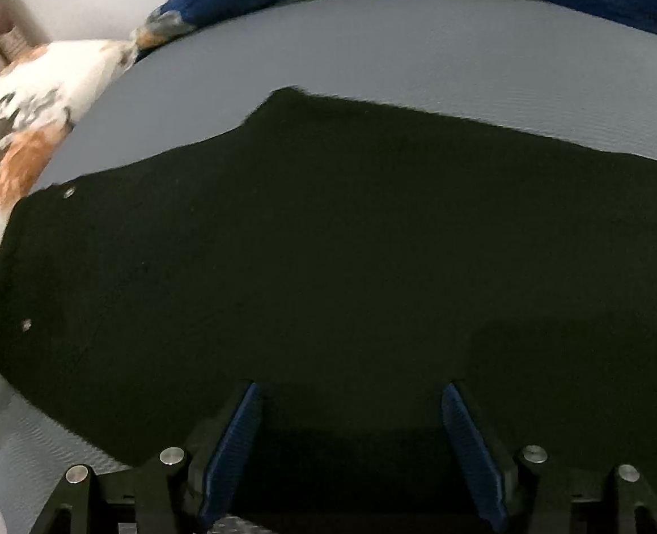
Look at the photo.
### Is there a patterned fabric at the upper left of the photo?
Yes, a patterned fabric is visible there.

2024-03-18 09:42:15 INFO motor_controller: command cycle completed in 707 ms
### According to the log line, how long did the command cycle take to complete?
707 ms

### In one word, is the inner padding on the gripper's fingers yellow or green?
Blue

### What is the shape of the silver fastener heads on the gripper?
Round

### Figure out whether the spot at (145, 289) or the spot at (632, 278) is nearer the camera.
spot at (632, 278)

